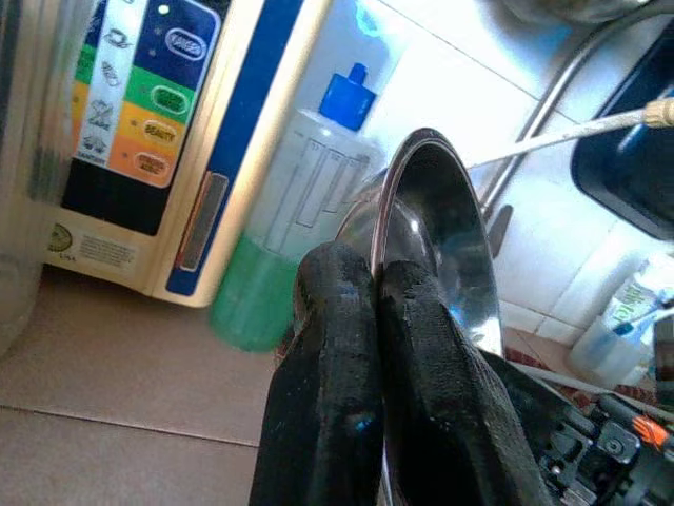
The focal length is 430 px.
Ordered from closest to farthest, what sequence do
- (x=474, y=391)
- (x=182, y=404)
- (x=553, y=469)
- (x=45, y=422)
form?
1. (x=474, y=391)
2. (x=553, y=469)
3. (x=45, y=422)
4. (x=182, y=404)

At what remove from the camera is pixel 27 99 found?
17.9 centimetres

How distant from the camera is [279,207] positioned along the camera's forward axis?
270 millimetres

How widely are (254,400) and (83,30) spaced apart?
0.735 feet

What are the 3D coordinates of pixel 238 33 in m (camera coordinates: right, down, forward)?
(-0.053, -0.117, 0.220)

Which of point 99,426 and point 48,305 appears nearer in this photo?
point 99,426

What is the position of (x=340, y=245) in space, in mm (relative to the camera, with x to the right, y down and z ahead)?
(0, -2, 100)

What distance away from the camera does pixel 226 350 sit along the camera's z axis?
303 mm

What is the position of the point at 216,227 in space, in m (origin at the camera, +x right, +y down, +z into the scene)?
(-0.078, -0.018, 0.268)

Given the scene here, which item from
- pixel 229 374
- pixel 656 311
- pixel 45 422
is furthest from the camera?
pixel 656 311

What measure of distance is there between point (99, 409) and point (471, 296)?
0.684 ft

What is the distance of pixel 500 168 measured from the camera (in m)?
0.483

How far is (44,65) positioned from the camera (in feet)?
0.587

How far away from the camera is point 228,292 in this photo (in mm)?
298

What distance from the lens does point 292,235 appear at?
10.85 inches

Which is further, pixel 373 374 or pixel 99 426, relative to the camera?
pixel 99 426

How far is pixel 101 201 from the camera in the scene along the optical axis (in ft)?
0.808

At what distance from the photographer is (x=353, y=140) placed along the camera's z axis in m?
0.263

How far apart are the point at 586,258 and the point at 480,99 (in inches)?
12.01

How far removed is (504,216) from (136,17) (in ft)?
1.255

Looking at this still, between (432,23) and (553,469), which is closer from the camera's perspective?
(553,469)

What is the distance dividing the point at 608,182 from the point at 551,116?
0.115 m

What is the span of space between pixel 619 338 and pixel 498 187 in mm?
271
